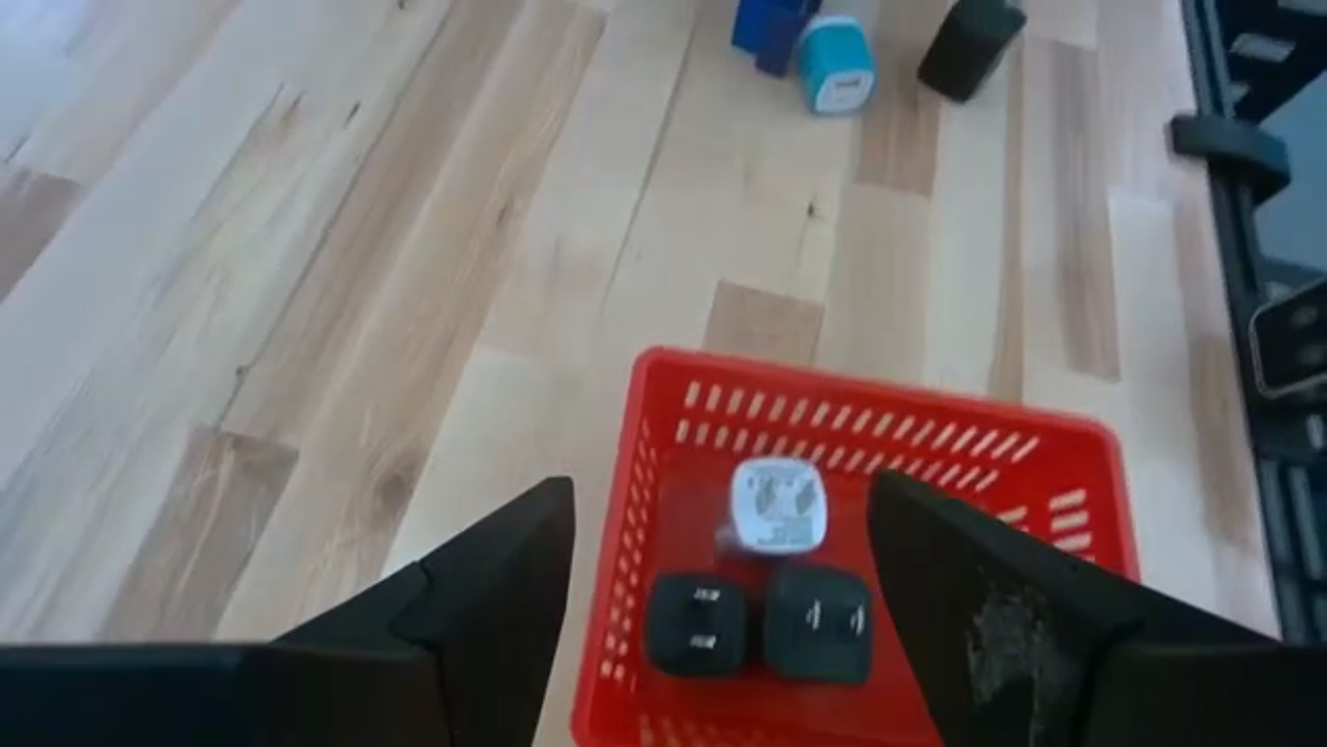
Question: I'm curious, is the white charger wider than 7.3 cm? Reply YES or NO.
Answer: NO

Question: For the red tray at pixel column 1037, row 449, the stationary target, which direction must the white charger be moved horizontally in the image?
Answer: right

